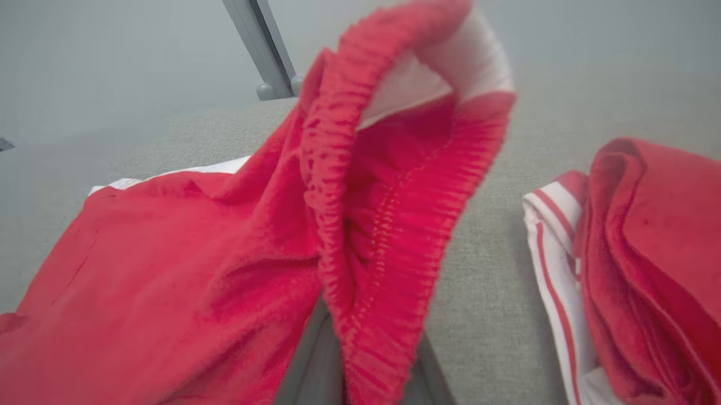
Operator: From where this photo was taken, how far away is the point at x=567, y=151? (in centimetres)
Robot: approximately 17.7 cm
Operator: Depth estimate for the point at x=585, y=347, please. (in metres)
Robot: approximately 0.116 m
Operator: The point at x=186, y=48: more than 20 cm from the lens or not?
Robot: yes
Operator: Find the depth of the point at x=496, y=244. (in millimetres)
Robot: approximately 150 mm
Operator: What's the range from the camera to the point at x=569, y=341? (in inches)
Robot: approximately 4.7 in
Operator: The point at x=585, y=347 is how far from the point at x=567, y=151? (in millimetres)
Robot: approximately 124 mm
